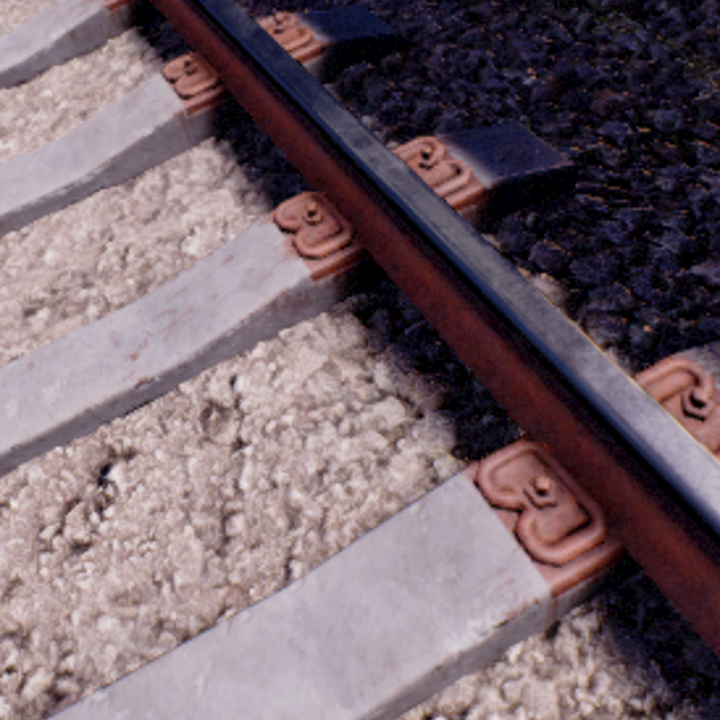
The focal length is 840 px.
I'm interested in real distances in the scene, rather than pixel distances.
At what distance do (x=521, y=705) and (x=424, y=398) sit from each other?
546 millimetres

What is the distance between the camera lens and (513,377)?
1619mm

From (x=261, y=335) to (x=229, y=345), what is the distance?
0.08 m

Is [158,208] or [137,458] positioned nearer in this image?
[137,458]

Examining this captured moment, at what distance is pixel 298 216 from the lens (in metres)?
1.91

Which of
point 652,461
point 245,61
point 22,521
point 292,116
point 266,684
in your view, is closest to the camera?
point 652,461

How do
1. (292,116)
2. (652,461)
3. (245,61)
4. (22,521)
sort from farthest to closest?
(245,61) → (292,116) → (22,521) → (652,461)

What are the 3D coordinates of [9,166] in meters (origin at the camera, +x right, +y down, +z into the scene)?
(-1.03, -0.56, 2.29)

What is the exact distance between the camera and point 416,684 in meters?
1.43

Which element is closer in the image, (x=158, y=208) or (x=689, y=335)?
(x=689, y=335)

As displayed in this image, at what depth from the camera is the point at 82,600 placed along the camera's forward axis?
1627mm

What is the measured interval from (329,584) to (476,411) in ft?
1.56

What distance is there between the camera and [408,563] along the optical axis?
151 centimetres

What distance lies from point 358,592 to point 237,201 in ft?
3.64

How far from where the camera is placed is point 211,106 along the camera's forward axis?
2294 millimetres

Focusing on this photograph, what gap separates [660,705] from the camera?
1.48 meters

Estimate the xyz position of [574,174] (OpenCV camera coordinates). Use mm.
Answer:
(492, -452, 2080)

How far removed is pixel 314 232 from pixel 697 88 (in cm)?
123

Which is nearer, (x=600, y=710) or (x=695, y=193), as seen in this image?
(x=600, y=710)

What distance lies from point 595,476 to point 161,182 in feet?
4.54

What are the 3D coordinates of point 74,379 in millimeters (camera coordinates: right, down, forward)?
(-633, 44, 1823)

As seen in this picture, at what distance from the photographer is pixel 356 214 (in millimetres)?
1905

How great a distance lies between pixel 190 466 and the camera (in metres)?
1.76
